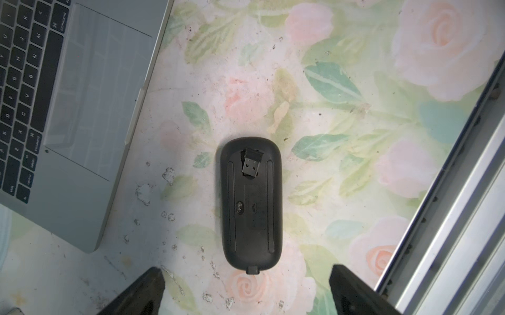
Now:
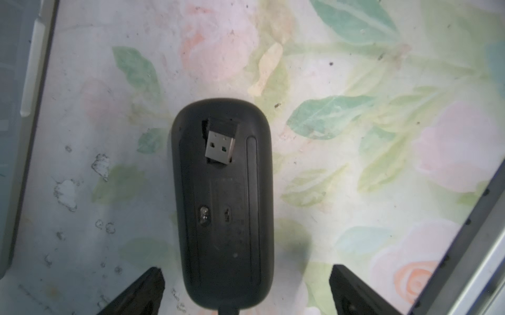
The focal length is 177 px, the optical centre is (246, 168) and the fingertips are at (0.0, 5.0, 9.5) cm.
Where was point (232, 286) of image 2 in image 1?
[256, 254]
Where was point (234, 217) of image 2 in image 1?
[258, 209]
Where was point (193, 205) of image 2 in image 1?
[233, 201]
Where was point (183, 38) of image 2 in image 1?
[227, 97]
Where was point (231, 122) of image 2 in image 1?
[258, 153]
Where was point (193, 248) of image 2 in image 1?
[232, 227]
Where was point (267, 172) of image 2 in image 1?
[279, 182]
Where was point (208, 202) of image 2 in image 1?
[242, 199]
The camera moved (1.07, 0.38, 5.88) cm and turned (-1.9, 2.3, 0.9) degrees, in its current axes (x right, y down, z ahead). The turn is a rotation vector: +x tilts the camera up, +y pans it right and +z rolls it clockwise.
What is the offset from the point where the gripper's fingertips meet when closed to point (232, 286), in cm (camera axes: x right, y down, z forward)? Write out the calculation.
Same point in image 1: (256, 254)
Lens distortion: small
Corrected for the turn = (256, 254) rotated by (1.9, -2.3, -0.9) degrees = (250, 247)
Parallax in y = 247 - 286 = -39 px
Pixels from centre = 247 - 168 = 79 px
Depth = (focal length * move down - pixels from centre * move ahead) / parallax = (177 * 0.38 - 79 * 5.88) / (-39) = (67.26 - 464.52) / (-39) = -397.26 / (-39) = 10.2 cm
Right of the camera ≈ -0.8 cm
Down from the camera ≈ 6.4 cm
From the fingertips = (right, down, depth) - fingertips = (-0.8, 6.4, 10.2) - (0.0, 5.0, 9.5) = (-0.8, 1.4, 0.7) cm
Between the fingers? maybe
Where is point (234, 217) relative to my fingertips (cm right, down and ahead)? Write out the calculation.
Same point in image 1: (258, 209)
Lens distortion: small
Corrected for the turn = (258, 209) rotated by (1.9, -2.3, -0.9) degrees = (251, 203)
Parallax in x = 251 - 234 = 17 px
Pixels from centre = 251 - 246 = 5 px
Depth = (focal length * move right - pixels from centre * move ahead) / parallax = (177 * 1.07 - 5 * 5.88) / 17 = (189.39 - 29.4) / 17 = 159.99 / 17 = 9.4 cm
Right of the camera ≈ -0.7 cm
Down from the camera ≈ 2.4 cm
From the fingertips = (right, down, depth) - fingertips = (-0.7, 2.4, 9.4) - (0.0, 5.0, 9.5) = (-0.7, -2.6, -0.1) cm
Between the fingers? no
